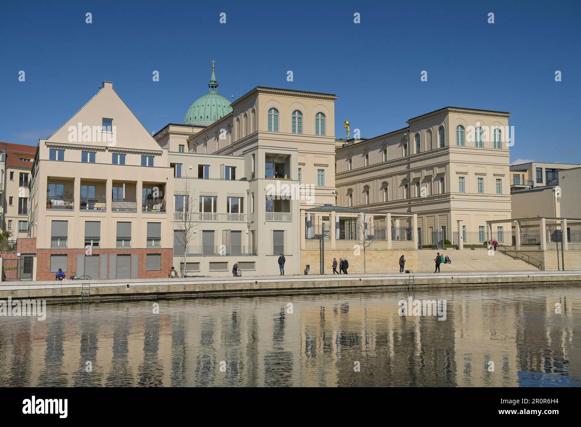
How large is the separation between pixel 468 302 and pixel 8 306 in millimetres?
25892

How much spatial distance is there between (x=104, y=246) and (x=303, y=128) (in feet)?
103

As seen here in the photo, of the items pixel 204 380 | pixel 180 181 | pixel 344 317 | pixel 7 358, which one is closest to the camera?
pixel 204 380

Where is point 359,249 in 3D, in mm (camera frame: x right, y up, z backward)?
(6751, -3584, -56969)

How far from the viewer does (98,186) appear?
49938mm

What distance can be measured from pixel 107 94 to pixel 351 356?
3992 centimetres

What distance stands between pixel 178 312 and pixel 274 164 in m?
31.2

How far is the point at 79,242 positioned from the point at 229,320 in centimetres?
2447

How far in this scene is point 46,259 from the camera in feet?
148

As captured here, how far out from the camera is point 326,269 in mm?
55469

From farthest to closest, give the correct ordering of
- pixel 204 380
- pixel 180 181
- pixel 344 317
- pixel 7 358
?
pixel 180 181 → pixel 344 317 → pixel 7 358 → pixel 204 380

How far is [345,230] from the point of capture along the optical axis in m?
62.7

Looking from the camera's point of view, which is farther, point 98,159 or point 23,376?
point 98,159

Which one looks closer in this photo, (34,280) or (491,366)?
(491,366)

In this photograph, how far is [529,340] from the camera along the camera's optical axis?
20.6m

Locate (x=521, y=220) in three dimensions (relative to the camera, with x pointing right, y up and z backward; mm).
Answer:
(25355, -759, -63469)

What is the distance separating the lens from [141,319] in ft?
87.1

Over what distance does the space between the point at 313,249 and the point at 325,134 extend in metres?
21.5

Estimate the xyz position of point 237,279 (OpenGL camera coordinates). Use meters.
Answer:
(-3.91, -4.83, -42.38)

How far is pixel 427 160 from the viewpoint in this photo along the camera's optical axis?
246 ft

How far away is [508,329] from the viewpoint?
23.3 metres

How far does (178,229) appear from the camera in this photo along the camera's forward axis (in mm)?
51531

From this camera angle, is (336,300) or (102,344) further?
(336,300)
